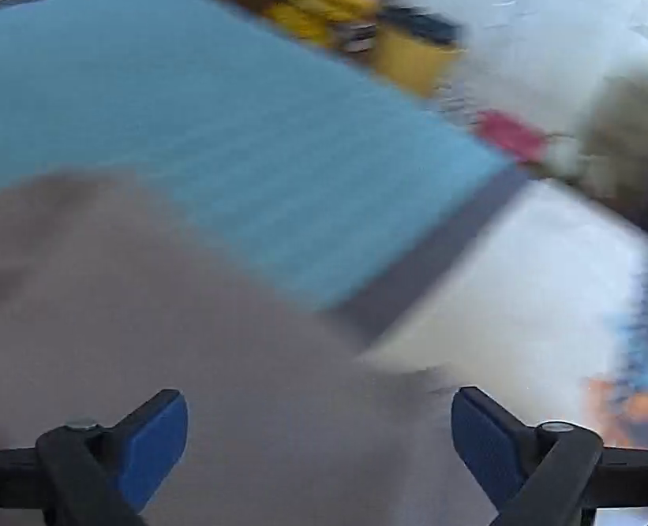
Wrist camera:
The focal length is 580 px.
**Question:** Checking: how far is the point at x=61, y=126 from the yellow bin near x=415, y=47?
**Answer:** It's about 50.2 in.

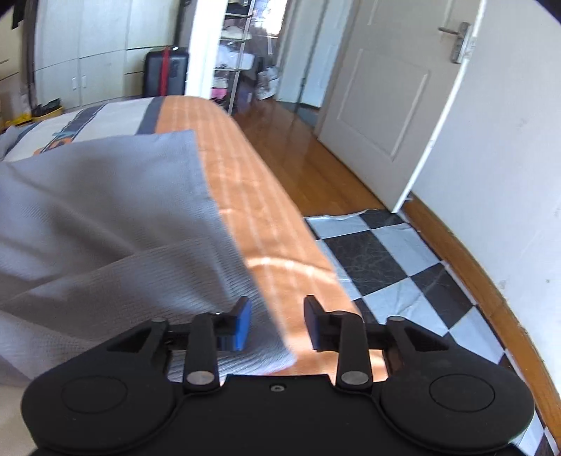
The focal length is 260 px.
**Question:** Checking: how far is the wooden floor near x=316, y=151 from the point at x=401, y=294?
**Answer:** It's about 40.2 in.

